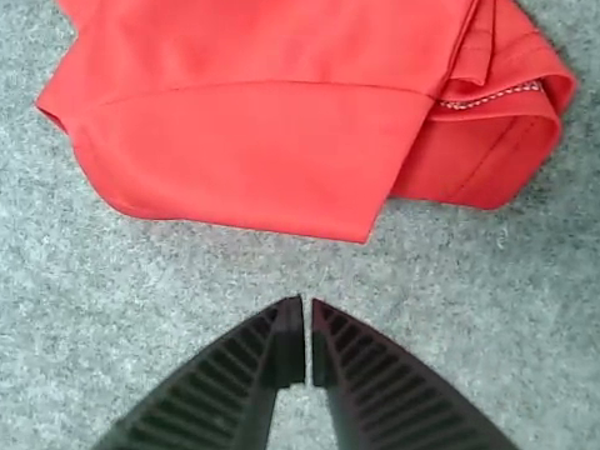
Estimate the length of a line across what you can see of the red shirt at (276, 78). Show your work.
Physical size ≈ 18.6 cm
Opposite edges: (51, 78), (573, 78)
Size in pixels = 573 - 51 = 522 px
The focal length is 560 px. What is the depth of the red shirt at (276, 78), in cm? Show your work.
Depth = focal length × physical size / size in pixels = 560 × 18.6 / 522 = 20.0 cm
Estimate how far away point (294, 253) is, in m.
0.222
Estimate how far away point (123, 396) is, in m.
0.239
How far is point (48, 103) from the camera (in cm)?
21.2
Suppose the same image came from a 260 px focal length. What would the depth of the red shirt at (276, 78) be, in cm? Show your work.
Depth = focal length × physical size / size in pixels = 260 × 18.6 / 522 = 9.3 cm
